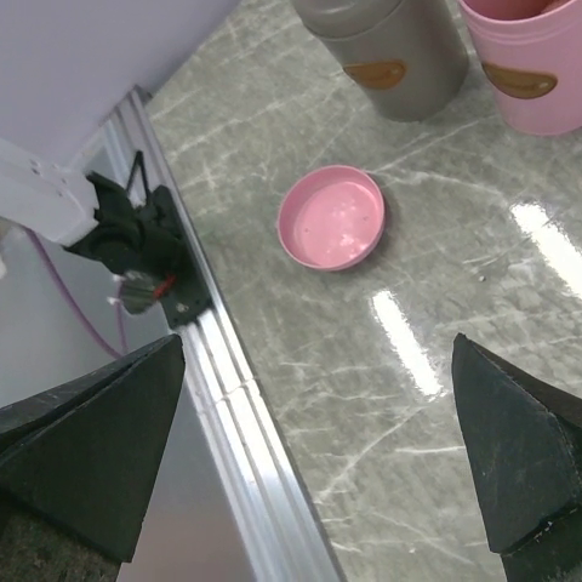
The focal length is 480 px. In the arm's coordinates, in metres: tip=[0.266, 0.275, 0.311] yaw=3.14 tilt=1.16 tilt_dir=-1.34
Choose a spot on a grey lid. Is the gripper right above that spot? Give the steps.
Grey lid: pixel (340, 24)
Spot straight below the gripper: (498, 378)
Offset right in the picture ≈ -0.065 m
Offset up in the picture ≈ 0.259 m
Picture right, in the arm's axes = (cos(yaw), sin(yaw)) = (cos(3.14), sin(3.14)) = (-1.000, 0.002)
Picture up, in the arm's axes = (-sin(yaw), cos(yaw)) = (-0.002, -1.000)
Move = offset right · picture right + offset up · picture up = -0.065 · (-1.000, 0.002) + 0.259 · (-0.002, -1.000) = (0.064, -0.259) m
Target = tip + move = (0.266, 0.275) + (0.064, -0.259) = (0.330, 0.016) m
Length of the move = √(0.064² + (-0.259)²) = 0.267 m
Lined up (within 0.02 m)? 0.267 ≥ 0.02, so no
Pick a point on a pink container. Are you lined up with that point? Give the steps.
Pink container: pixel (553, 66)
Spot straight below the gripper: (498, 378)
Offset right in the picture ≈ 0.073 m
Offset up in the picture ≈ 0.205 m
Picture right, in the arm's axes = (cos(yaw), sin(yaw)) = (cos(3.14), sin(3.14)) = (-1.000, 0.002)
Picture up, in the arm's axes = (-sin(yaw), cos(yaw)) = (-0.002, -1.000)
Move = offset right · picture right + offset up · picture up = 0.073 · (-1.000, 0.002) + 0.205 · (-0.002, -1.000) = (-0.073, -0.205) m
Target = tip + move = (0.266, 0.275) + (-0.073, -0.205) = (0.193, 0.070) m
Length of the move = √((-0.073)² + (-0.205)²) = 0.218 m
Lined up (within 0.02 m)? 0.218 ≥ 0.02, so no
